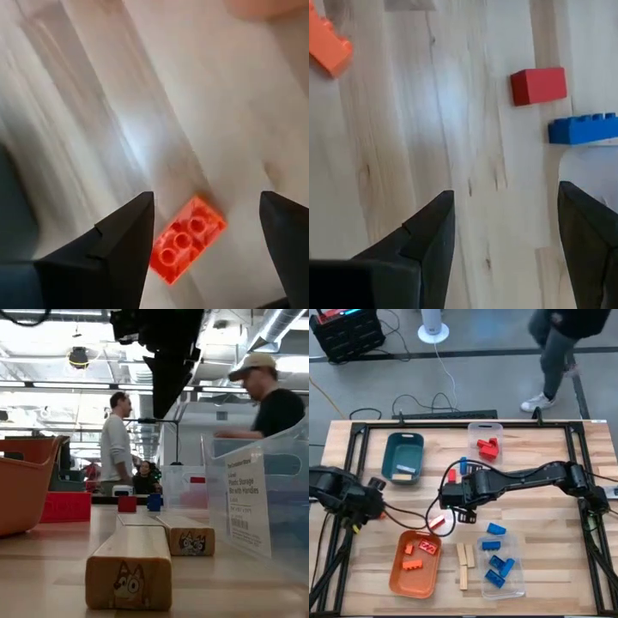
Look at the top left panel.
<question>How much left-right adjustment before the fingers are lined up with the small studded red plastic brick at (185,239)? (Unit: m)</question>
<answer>Left 0.007 m</answer>
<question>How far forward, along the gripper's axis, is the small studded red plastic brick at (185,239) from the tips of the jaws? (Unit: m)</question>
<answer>About 0.073 m</answer>
